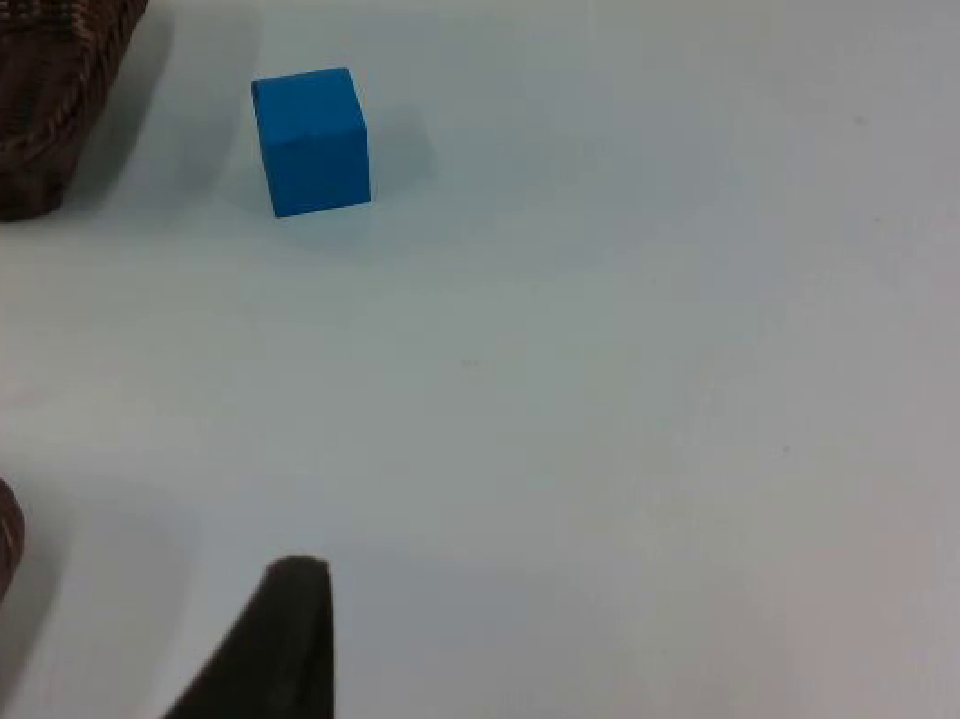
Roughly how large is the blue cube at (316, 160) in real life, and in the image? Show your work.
Real size ≈ 6.6 cm
Opposite edges: (303, 75), (324, 209)
Apparent size = sqrt((324 - 303)^2 + (209 - 75)^2) = 136 px
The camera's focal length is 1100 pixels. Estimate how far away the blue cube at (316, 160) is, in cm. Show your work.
Depth = focal length * real size / apparent size = 1100 * 6.6 / 136 = 53.4 cm
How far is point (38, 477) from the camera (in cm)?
45.4
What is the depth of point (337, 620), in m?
0.409
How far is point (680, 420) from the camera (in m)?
0.463
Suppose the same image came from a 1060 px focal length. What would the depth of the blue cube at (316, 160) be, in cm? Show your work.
Depth = focal length * real size / apparent size = 1060 * 6.6 / 136 = 51.4 cm
